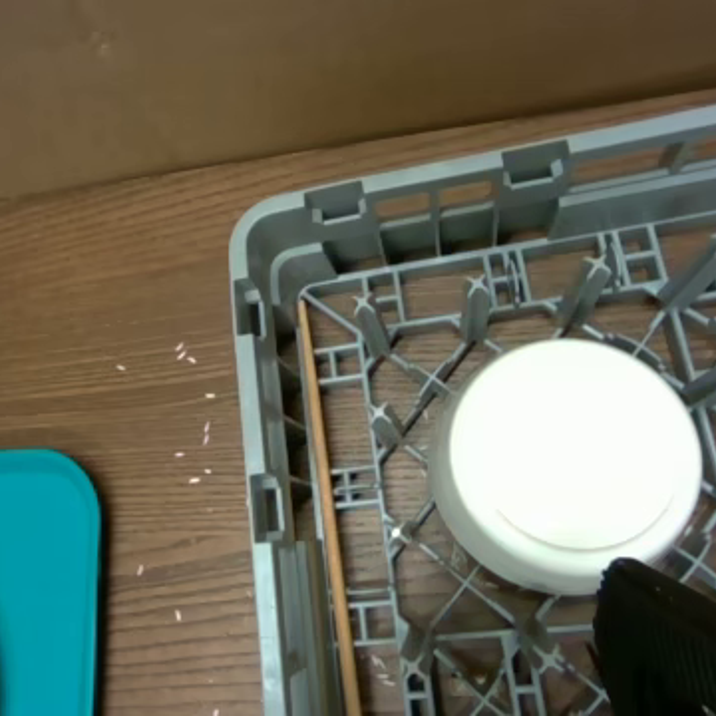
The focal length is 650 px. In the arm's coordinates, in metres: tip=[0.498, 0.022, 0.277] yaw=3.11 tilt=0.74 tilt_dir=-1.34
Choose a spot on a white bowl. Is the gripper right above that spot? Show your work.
White bowl: at (563, 460)
Where the gripper would land: (401, 555)
Offset right in the picture: about 0.073 m
Offset up in the picture: about 0.039 m
Picture right, in the arm's axes = (cos(yaw), sin(yaw)) = (cos(3.11), sin(3.11)) = (-1.000, 0.032)
Picture up, in the arm's axes = (-sin(yaw), cos(yaw)) = (-0.032, -1.000)
Move = offset right * picture right + offset up * picture up = 0.073 * (-1.000, 0.032) + 0.039 * (-0.032, -1.000) = (-0.074, -0.037) m
New position = tip + move = (0.498, 0.022) + (-0.074, -0.037) = (0.424, -0.015) m
Distance to move = sqrt((-0.074)^2 + (-0.037)^2) = 0.083 m
Lined up (within 0.02 m)? 0.083 >= 0.02, so no
